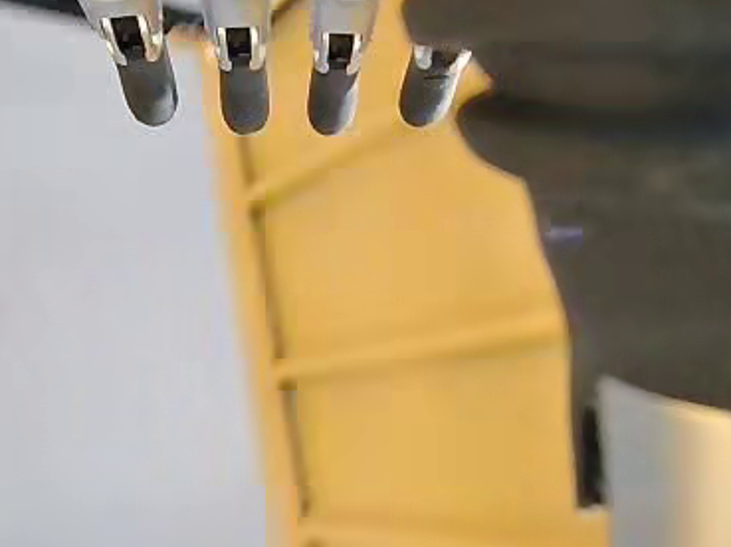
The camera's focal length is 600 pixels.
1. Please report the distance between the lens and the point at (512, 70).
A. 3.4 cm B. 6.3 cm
B
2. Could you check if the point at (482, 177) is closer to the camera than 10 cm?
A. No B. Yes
A
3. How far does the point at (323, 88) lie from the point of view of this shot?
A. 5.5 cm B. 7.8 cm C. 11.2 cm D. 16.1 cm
D
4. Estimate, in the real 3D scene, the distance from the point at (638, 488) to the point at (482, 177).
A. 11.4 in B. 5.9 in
B
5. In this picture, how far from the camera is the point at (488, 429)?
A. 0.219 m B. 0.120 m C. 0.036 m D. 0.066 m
A
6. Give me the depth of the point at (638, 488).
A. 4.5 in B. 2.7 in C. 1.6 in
B
